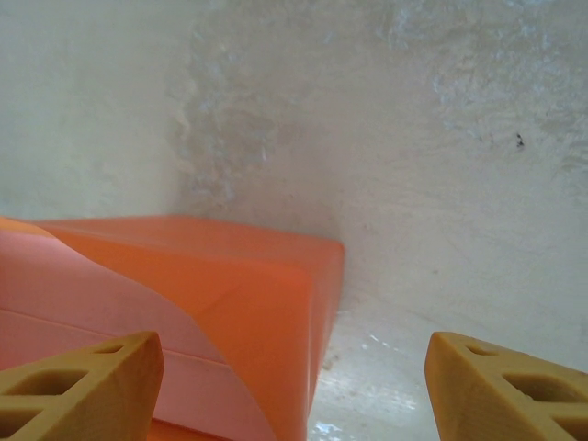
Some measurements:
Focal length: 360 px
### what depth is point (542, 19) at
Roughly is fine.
24 cm

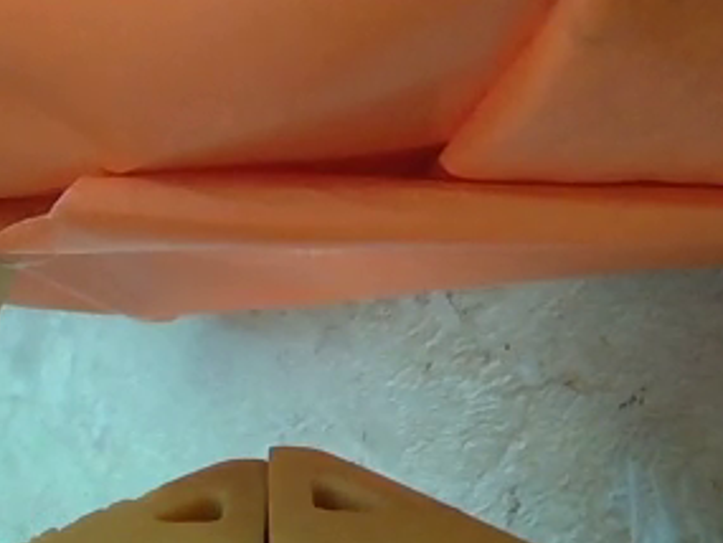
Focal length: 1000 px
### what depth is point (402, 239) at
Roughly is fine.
7 cm

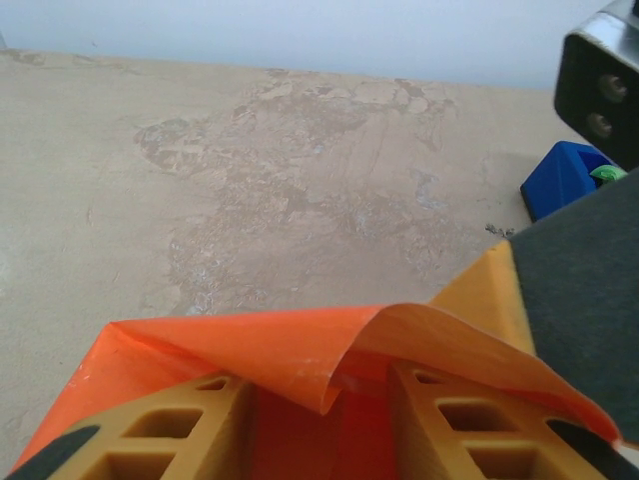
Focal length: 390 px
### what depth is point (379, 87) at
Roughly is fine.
51 cm

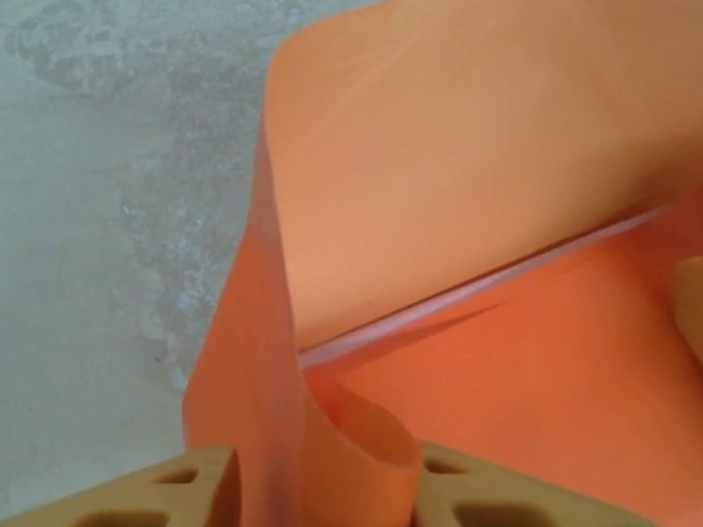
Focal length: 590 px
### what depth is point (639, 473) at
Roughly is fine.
12 cm

